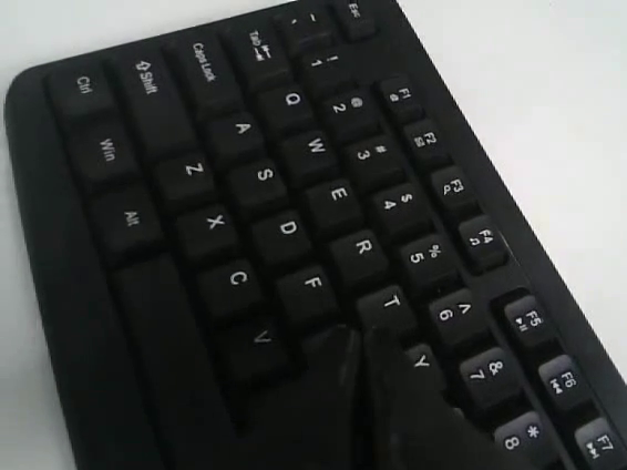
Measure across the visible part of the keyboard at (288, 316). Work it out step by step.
Physical size ≈ 14.6 cm
Opposite edges: (54, 373), (545, 255)
Size in the image = √((545 − 54)² + (373 − 255)²) = 505 px
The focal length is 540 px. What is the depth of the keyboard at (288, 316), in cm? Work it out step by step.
Distance from the camera = focal length × physical size / size in the image = 540 × 14.6 / 505 = 15.6 cm
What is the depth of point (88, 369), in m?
0.145
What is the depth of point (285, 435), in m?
0.074
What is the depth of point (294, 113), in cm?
17.8
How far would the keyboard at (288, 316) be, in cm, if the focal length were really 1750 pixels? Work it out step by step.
Distance from the camera = focal length × physical size / size in the image = 1750 × 14.6 / 505 = 50.6 cm
